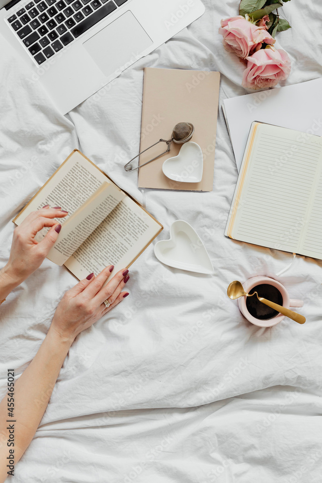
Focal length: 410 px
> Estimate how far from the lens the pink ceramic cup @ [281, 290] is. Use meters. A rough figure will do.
0.67 m
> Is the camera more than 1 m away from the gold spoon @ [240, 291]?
No
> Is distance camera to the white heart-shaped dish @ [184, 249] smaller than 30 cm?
No
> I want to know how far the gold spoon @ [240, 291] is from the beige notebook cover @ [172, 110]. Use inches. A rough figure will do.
13 in
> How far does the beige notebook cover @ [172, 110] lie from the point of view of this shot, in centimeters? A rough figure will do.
71 cm
